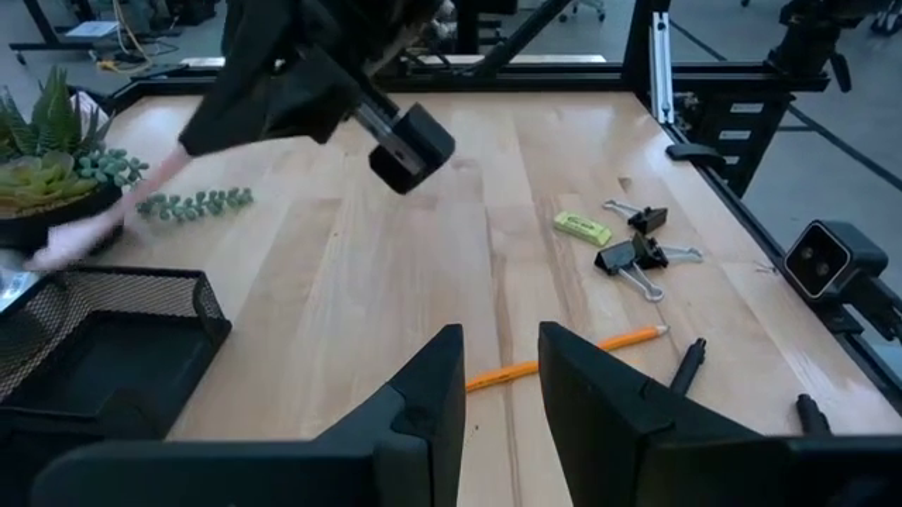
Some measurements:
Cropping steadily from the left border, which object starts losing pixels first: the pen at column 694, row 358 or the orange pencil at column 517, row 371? the orange pencil
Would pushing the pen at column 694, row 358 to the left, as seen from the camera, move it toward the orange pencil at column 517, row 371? yes
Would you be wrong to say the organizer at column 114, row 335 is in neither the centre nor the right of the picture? no
